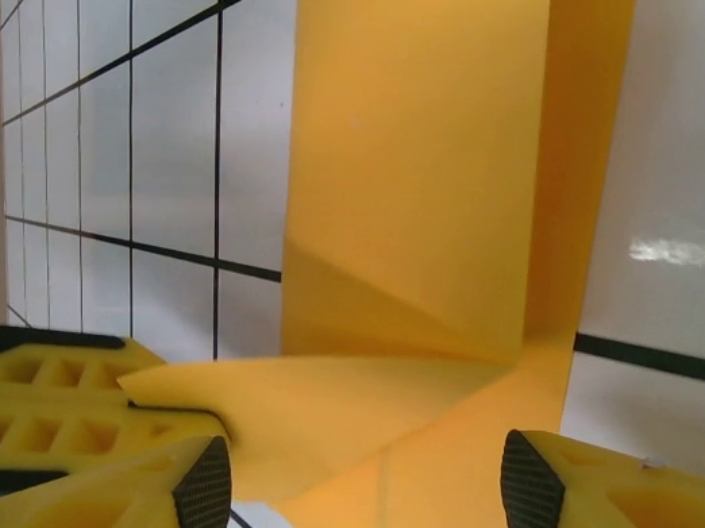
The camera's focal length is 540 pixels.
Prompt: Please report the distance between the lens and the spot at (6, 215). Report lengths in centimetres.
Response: 58.9 centimetres

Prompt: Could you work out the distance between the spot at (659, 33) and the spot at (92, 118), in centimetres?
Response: 33.1 centimetres

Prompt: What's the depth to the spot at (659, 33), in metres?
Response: 0.090 metres

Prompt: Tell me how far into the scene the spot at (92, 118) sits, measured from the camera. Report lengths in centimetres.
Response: 33.5 centimetres

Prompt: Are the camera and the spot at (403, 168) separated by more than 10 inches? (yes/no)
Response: no

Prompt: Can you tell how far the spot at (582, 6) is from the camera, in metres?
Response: 0.100 metres

